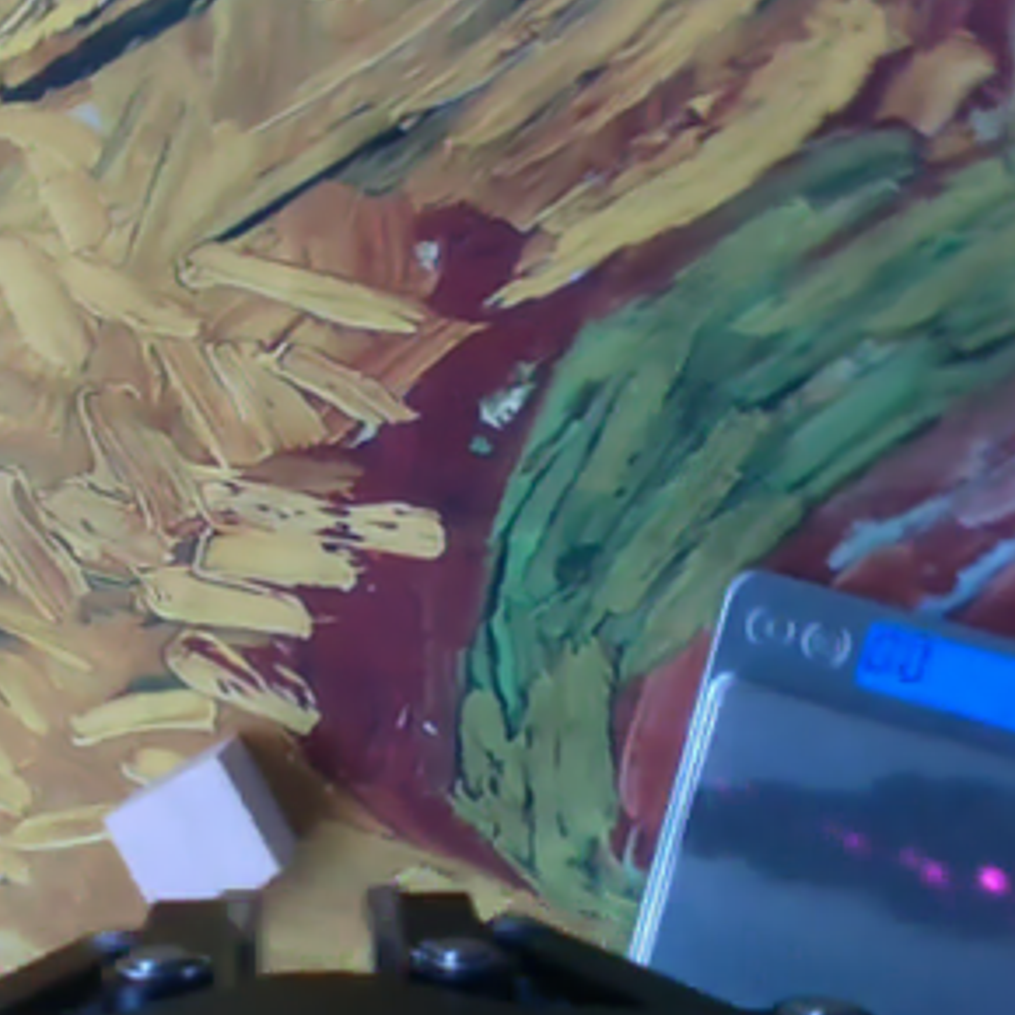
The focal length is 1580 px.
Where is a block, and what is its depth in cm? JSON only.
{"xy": [204, 841], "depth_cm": 34.7}
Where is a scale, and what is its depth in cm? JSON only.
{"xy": [936, 782], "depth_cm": 34.8}
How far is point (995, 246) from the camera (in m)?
0.358
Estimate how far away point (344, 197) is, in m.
0.372
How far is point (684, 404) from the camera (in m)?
0.366
